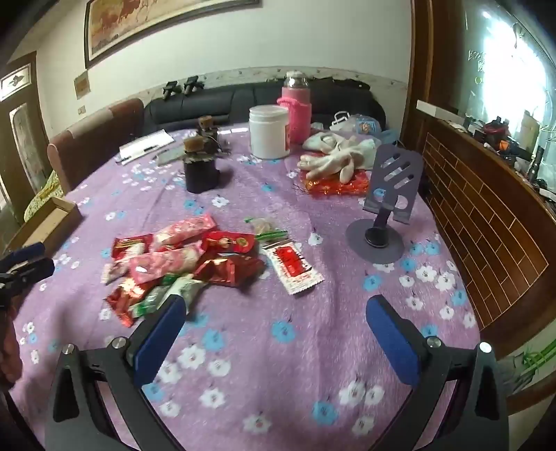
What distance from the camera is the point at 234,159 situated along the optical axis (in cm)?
43.8

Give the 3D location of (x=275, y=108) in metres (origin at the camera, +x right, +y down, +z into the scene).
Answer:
(-0.003, -0.258, 0.386)

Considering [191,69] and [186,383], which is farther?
[191,69]

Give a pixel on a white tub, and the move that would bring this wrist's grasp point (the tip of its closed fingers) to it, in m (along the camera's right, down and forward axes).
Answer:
[269,132], offset (-0.015, -0.238, 0.264)

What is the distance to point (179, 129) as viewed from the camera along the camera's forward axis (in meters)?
1.35

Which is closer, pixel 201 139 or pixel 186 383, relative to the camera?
pixel 186 383

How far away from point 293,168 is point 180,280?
0.28 m

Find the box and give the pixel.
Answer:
[52, 222]

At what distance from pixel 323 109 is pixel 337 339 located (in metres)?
1.43

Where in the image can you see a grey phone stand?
(386, 208)

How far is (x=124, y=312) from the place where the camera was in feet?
0.60

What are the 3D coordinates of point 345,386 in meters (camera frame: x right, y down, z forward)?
(0.056, 0.126, 0.136)

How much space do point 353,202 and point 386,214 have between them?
0.07 metres

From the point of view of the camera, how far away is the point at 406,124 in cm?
116.5

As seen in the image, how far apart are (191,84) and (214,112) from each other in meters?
0.36

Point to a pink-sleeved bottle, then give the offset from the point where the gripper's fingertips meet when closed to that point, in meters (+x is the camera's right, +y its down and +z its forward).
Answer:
(297, 111), offset (0.046, -0.315, 0.301)

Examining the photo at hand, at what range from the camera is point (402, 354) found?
0.06 metres

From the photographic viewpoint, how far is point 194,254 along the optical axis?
0.24m

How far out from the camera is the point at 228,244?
9.62 inches

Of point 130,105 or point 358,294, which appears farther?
point 130,105

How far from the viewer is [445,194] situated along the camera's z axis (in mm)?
754

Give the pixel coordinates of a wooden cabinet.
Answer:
[487,215]
